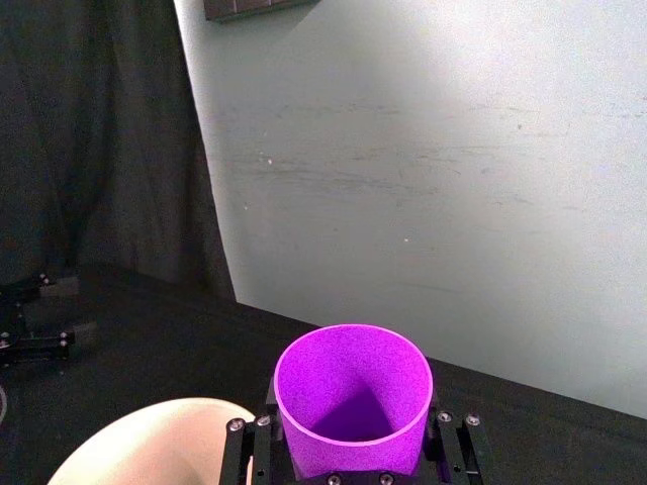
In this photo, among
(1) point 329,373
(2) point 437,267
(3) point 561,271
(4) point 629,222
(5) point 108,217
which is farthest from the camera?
(5) point 108,217

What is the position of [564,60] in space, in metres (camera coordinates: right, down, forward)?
(0.339, -0.257, 0.553)

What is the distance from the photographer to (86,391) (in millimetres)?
440

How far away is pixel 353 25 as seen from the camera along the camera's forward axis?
698 millimetres

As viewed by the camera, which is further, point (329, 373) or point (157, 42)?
point (157, 42)

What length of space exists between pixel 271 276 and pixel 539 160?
0.625 m

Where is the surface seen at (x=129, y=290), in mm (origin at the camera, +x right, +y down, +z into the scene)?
(-335, 82, 687)

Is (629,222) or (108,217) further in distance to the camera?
(108,217)

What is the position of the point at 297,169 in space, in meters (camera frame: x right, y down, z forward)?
(-0.053, -0.157, 0.845)

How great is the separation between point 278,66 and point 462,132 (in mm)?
394

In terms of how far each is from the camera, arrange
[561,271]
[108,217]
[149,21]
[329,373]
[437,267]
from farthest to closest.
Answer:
[108,217]
[149,21]
[437,267]
[561,271]
[329,373]

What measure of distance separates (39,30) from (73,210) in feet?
1.097

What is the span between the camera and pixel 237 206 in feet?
3.184

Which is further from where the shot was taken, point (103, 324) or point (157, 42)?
point (157, 42)

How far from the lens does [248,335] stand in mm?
531

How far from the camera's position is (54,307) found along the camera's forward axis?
2.097 feet

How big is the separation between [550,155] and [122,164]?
2.672 feet

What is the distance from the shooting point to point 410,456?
126 millimetres

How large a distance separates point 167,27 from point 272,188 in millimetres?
390

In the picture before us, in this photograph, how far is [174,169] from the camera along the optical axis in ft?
2.903

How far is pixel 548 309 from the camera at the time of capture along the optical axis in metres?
0.658

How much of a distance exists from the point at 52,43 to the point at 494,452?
938 mm

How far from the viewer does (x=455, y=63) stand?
24.73 inches
